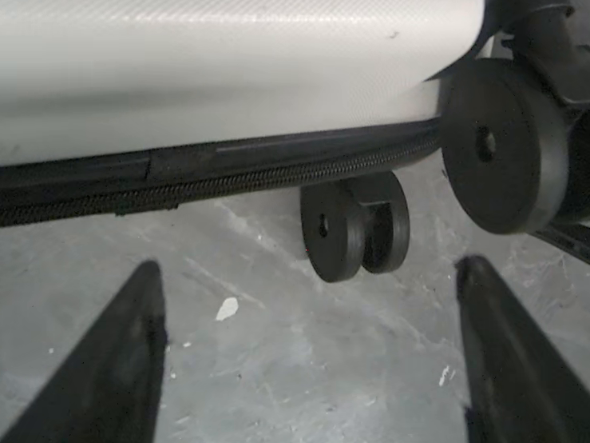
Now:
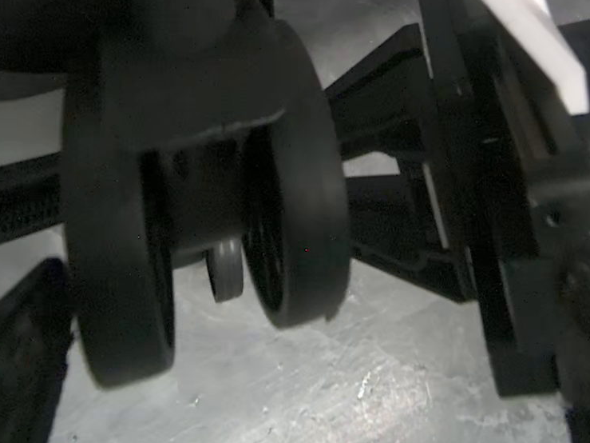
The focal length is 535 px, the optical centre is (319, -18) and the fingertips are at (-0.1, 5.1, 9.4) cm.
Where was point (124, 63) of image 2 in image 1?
[546, 62]
